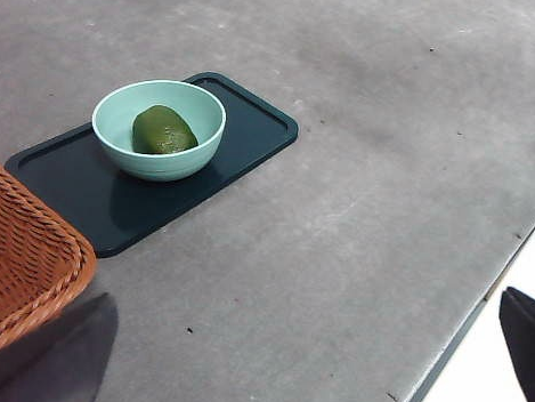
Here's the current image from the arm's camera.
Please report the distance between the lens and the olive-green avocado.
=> ~495 millimetres.
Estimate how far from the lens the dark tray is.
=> ~583 millimetres.
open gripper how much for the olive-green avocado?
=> ~54 millimetres.
